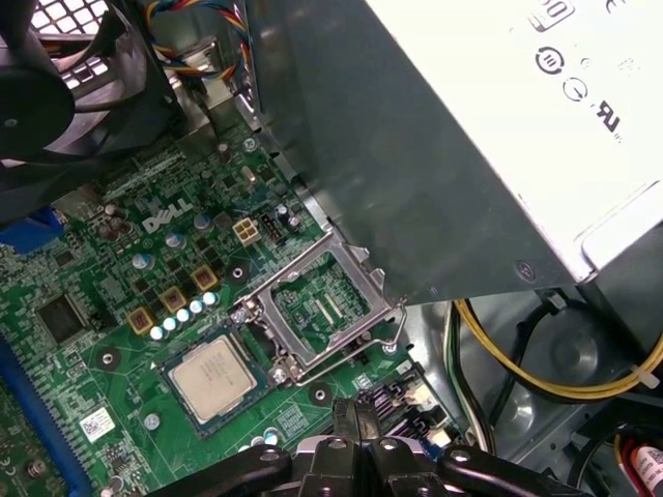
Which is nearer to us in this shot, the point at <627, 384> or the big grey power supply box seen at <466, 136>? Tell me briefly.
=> Should be the big grey power supply box seen at <466, 136>.
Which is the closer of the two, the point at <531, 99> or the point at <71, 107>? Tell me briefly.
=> It looks like the point at <531, 99> is nearer.
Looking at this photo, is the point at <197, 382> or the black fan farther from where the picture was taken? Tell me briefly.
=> The more distant is the point at <197, 382>.
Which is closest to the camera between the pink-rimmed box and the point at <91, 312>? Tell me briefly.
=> I can't tell, because I don't see any pink-rimmed box.
